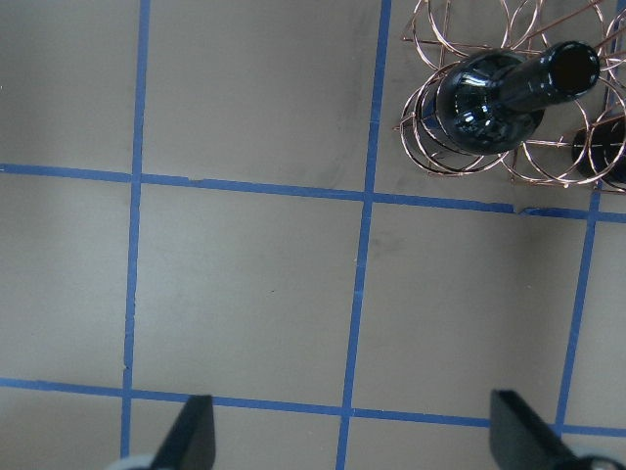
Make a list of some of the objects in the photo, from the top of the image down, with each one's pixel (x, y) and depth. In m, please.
- dark glass bottle: [491, 102], 0.286 m
- dark glass bottle: [606, 138], 0.402 m

